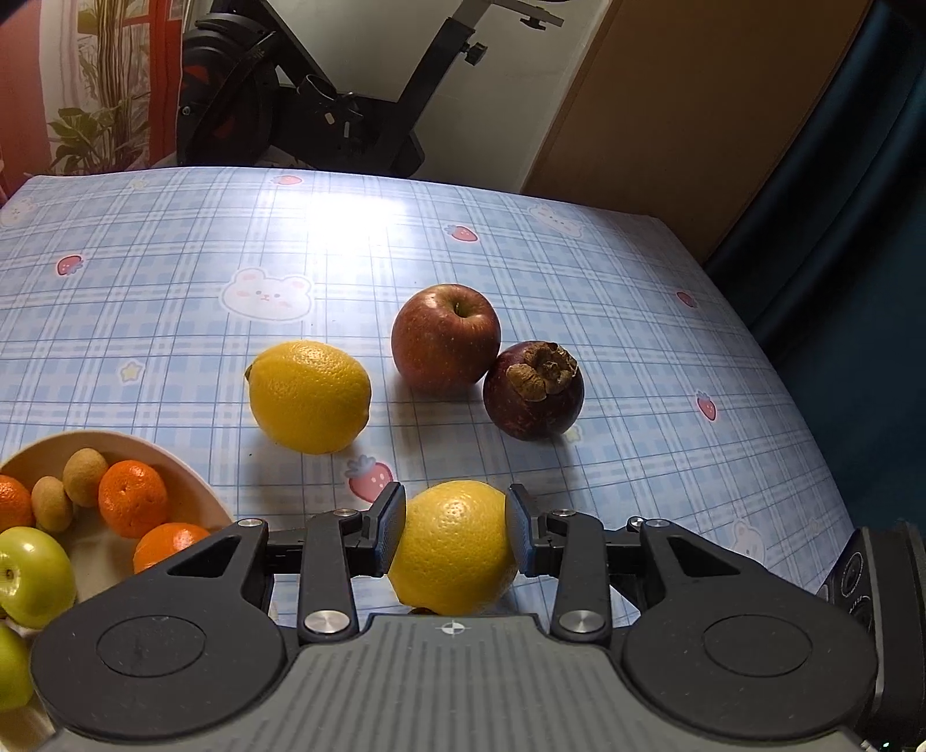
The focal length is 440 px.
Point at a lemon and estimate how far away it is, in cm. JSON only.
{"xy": [310, 393], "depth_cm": 18.7}
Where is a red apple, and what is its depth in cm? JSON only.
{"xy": [445, 330], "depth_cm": 22.3}
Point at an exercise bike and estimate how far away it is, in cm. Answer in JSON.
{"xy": [236, 110], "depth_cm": 81.1}
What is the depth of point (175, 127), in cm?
76.2
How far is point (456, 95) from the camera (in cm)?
97.6
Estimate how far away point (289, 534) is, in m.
0.09
